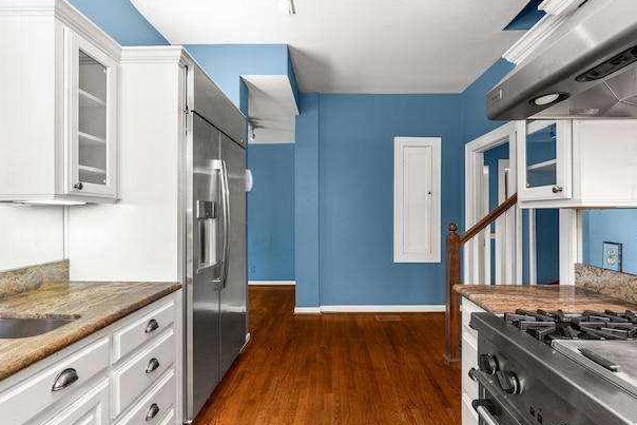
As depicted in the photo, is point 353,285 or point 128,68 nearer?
point 128,68

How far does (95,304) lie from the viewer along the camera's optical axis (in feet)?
4.98

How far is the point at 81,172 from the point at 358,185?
11.3 ft

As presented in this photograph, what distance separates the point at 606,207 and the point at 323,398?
2.02m

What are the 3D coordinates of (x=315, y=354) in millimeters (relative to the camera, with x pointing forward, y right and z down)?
(3292, -23, 1278)

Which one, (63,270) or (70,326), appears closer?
(70,326)

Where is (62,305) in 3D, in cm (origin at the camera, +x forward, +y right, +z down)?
(149, -103, 37)

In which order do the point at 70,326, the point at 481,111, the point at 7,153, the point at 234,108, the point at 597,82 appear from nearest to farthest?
the point at 597,82
the point at 70,326
the point at 7,153
the point at 234,108
the point at 481,111

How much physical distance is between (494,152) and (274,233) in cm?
393

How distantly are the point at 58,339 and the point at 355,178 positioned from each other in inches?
155

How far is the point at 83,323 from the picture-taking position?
1242mm

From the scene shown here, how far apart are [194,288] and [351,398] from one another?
131 cm

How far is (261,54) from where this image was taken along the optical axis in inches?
129

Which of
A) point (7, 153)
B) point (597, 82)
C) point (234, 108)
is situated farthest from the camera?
point (234, 108)

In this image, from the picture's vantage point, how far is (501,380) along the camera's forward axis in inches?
44.8

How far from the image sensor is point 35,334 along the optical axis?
1.42 m

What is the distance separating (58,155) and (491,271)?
4.97 meters

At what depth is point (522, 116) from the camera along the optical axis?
135cm

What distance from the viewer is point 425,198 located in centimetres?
470

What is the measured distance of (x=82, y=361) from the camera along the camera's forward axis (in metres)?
1.21

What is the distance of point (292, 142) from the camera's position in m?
6.77

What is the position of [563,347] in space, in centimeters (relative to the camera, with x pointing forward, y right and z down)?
(99, 67, 37)
